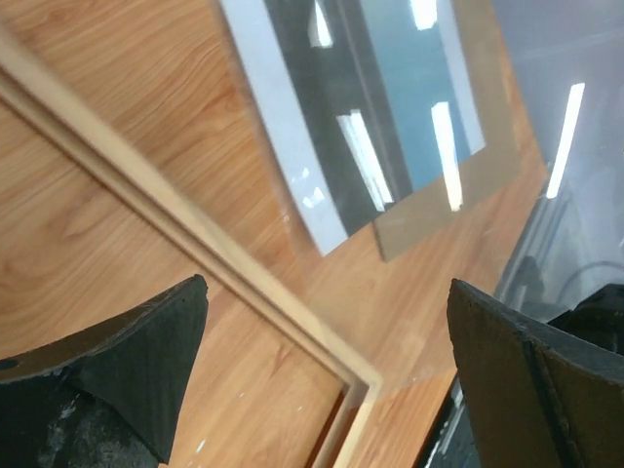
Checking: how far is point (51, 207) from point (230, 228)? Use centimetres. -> 10.1 centimetres.
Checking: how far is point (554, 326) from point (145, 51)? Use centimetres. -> 48.6 centimetres.
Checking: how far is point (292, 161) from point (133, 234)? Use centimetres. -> 12.3 centimetres.
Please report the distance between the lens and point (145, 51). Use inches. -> 9.7 inches.
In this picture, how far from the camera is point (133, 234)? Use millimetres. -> 239 millimetres.
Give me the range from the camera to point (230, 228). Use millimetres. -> 279 millimetres.
